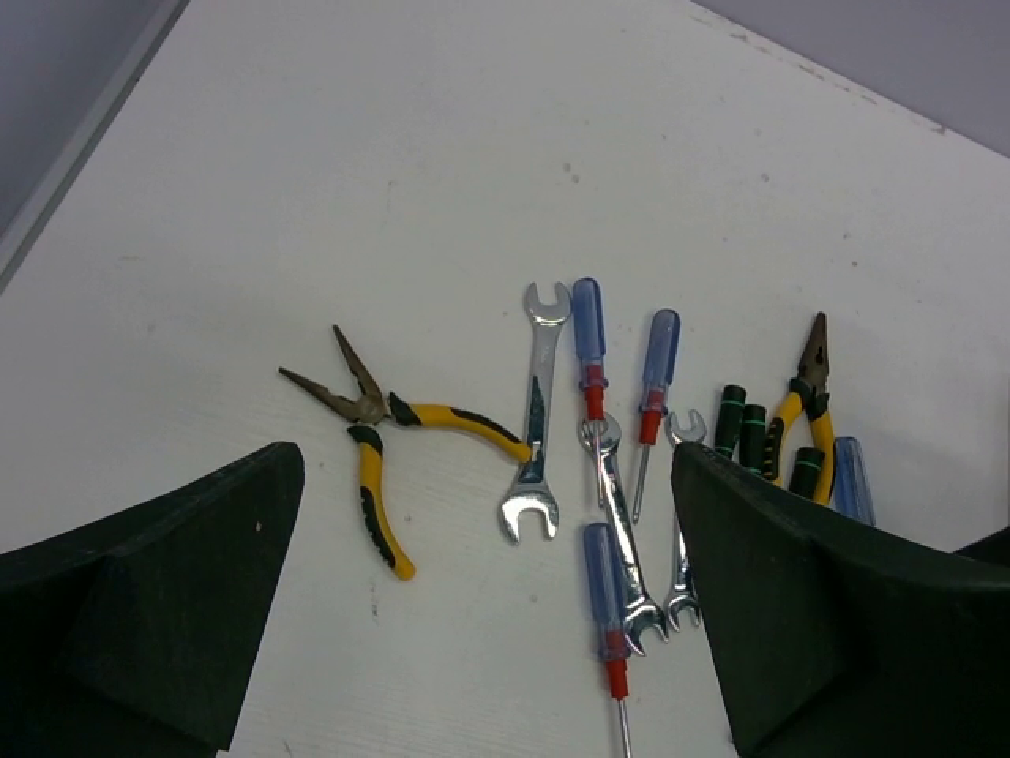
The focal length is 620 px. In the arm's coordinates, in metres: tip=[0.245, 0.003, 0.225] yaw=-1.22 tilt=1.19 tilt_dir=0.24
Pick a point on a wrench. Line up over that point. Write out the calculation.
Wrench: at (531, 493)
Spot straight below the gripper: (400, 526)
Gap right in the image ~ 0.082 m
Gap up in the image ~ 0.022 m
Image right, in the arm's axes = (cos(yaw), sin(yaw)) = (cos(-1.22), sin(-1.22)) = (0.344, -0.939)
Image up, in the arm's axes = (-sin(yaw), cos(yaw)) = (0.939, 0.344)
Move = gap right * image right + gap up * image up = 0.082 * (0.344, -0.939) + 0.022 * (0.939, 0.344) = (0.049, -0.069) m
Target = tip + move = (0.245, 0.003) + (0.049, -0.069) = (0.294, -0.066) m
Length of the move = sqrt(0.049**2 + (-0.069)**2) = 0.085 m
Lined up before moving (within 0.02 m)? 0.085 >= 0.02, so no
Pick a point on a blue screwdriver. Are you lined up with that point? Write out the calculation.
Blue screwdriver: at (597, 537)
Spot straight below the gripper: (400, 526)
Gap right in the image ~ 0.123 m
Gap up in the image ~ -0.005 m
Image right, in the arm's axes = (cos(yaw), sin(yaw)) = (cos(-1.22), sin(-1.22)) = (0.344, -0.939)
Image up, in the arm's axes = (-sin(yaw), cos(yaw)) = (0.939, 0.344)
Move = gap right * image right + gap up * image up = 0.123 * (0.344, -0.939) + (-0.005) * (0.939, 0.344) = (0.038, -0.117) m
Target = tip + move = (0.245, 0.003) + (0.038, -0.117) = (0.283, -0.114) m
Length of the move = sqrt(0.038**2 + (-0.117)**2) = 0.123 m
Lined up (within 0.02 m)? 0.123 >= 0.02, so no
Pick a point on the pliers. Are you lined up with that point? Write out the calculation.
Pliers: at (376, 406)
Spot straight below the gripper: (400, 526)
Gap right in the image ~ -0.018 m
Gap up in the image ~ 0.070 m
Image right, in the arm's axes = (cos(yaw), sin(yaw)) = (cos(-1.22), sin(-1.22)) = (0.344, -0.939)
Image up, in the arm's axes = (-sin(yaw), cos(yaw)) = (0.939, 0.344)
Move = gap right * image right + gap up * image up = -0.018 * (0.344, -0.939) + 0.070 * (0.939, 0.344) = (0.060, 0.041) m
Target = tip + move = (0.245, 0.003) + (0.060, 0.041) = (0.305, 0.044) m
Length of the move = sqrt(0.060**2 + 0.041**2) = 0.073 m
Lined up (within 0.02 m)? 0.073 >= 0.02, so no
